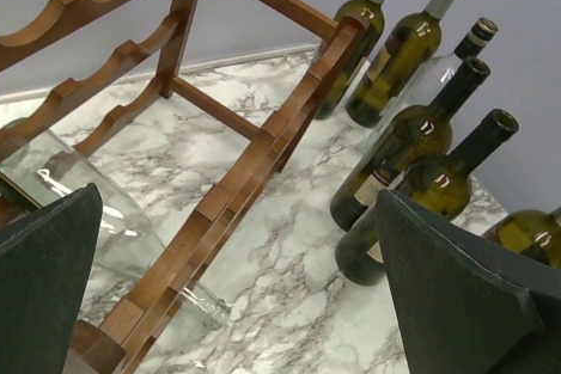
[request] In this image, would the wine rack located at 107,350 be right or left of the labelled bottle located at 418,134?
[reply] left
[request] To bring the wine rack located at 107,350 to the green wine bottle located at 437,182, should the robot move it toward the left or the right side of the image?
[reply] right
[request] Is the wine rack located at 107,350 closer to the camera than the green wine bottle located at 437,182? Answer closer if so, farther if not.
[reply] closer
[request] Which direction on screen, down or up, brings the wine rack located at 107,350 to the green wine bottle located at 437,182?
[reply] up
[request] To end up at the labelled bottle located at 418,134, does the wine rack located at 107,350 have to move farther from the camera or closer to it?
[reply] farther
[request] In the image, to move the wine rack located at 107,350 to the labelled bottle located at 418,134, is the direction down or up?
[reply] up
